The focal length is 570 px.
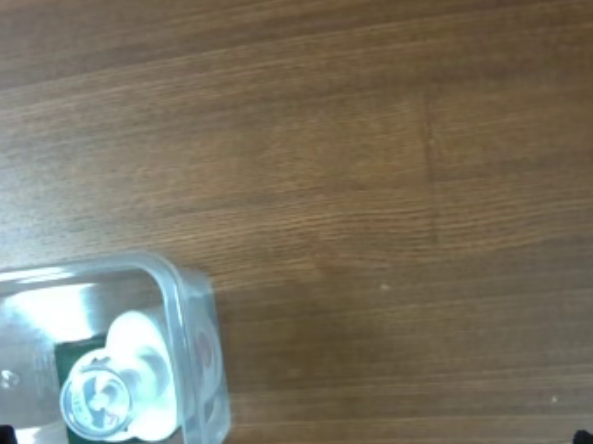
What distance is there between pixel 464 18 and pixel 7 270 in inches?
13.05

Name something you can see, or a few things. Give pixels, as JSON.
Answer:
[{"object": "small bottle", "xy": [114, 394]}]

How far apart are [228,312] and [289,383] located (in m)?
0.059

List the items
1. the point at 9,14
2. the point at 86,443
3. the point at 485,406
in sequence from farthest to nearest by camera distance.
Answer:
the point at 9,14 > the point at 86,443 > the point at 485,406

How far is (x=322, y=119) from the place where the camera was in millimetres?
353

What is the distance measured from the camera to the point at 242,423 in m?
0.351

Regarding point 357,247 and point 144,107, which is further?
point 144,107

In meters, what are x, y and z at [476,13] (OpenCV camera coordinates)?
(0.109, -0.126, 0.344)

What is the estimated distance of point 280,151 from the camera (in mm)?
355

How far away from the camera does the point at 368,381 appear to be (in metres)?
0.342

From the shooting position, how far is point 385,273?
0.343m

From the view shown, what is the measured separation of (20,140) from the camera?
0.379m

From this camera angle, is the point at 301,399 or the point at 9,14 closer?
the point at 301,399

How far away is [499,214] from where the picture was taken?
336 millimetres

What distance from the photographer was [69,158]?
0.374 m

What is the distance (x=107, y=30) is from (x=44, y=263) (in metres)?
0.157

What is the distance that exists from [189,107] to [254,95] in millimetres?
42

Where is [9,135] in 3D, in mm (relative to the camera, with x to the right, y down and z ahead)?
(-189, -57, 380)
